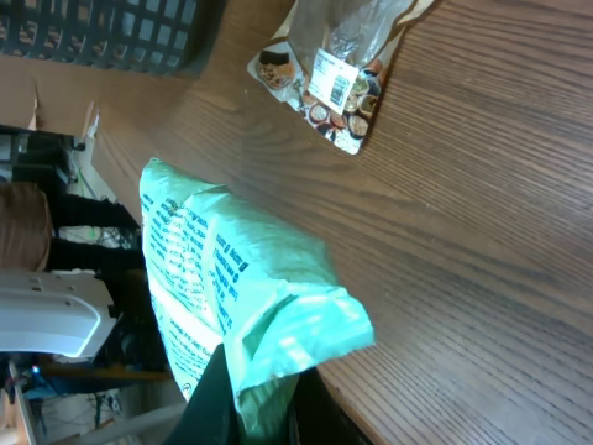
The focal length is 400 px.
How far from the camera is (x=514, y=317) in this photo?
27.5cm

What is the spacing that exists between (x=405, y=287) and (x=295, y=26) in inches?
10.22

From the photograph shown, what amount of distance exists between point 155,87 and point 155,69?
0.497ft

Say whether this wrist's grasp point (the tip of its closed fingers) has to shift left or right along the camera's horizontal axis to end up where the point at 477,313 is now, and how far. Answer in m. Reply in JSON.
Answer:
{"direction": "right", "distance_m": 0.134}

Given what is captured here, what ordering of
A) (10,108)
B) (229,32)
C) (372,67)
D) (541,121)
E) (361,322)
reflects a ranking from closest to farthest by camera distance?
(361,322) → (541,121) → (372,67) → (229,32) → (10,108)

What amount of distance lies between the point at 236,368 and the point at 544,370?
0.265 m

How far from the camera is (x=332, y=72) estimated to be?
0.338m

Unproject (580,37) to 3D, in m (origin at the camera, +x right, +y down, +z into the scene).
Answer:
(0.171, -0.112, 0.249)

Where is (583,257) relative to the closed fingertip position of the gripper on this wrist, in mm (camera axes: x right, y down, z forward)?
(178, -13, 154)

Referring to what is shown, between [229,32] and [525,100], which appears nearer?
[525,100]

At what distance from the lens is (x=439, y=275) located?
31.1 centimetres

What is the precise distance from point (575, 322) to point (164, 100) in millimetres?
581

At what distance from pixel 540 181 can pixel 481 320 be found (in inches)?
4.05

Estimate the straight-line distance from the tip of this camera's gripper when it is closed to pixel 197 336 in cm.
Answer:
2.4

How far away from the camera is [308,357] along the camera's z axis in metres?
0.072

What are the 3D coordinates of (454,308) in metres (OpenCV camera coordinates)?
(0.117, 0.064, 0.304)

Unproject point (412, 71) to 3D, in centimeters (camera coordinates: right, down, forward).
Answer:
(9.3, -12.2, 32.6)

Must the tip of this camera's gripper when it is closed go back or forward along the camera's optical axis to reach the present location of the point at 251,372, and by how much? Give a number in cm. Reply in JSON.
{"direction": "back", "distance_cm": 2.5}

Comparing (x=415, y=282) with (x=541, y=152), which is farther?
(x=415, y=282)

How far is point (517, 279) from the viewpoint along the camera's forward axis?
27.4cm

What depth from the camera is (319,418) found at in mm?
61

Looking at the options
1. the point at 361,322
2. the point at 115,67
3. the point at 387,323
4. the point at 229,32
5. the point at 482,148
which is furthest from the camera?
the point at 229,32

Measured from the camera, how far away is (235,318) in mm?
78

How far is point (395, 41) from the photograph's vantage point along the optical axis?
0.325m

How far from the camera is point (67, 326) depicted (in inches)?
13.37

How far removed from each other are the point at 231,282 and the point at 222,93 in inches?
18.32
